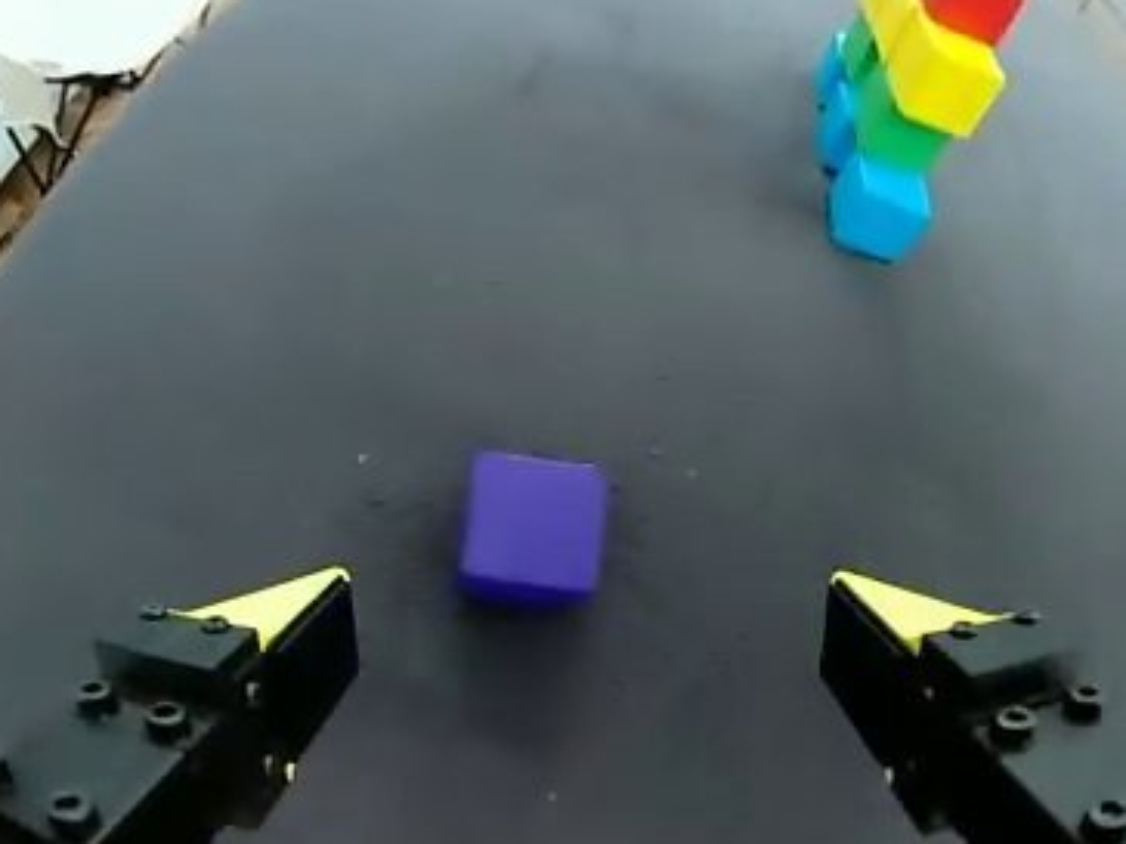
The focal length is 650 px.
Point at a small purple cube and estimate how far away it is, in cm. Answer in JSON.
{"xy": [533, 548], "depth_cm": 14.2}
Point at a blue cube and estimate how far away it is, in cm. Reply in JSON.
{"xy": [883, 214], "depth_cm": 22.6}
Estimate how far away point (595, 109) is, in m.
0.265
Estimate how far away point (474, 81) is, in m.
0.265
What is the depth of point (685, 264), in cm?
22.9
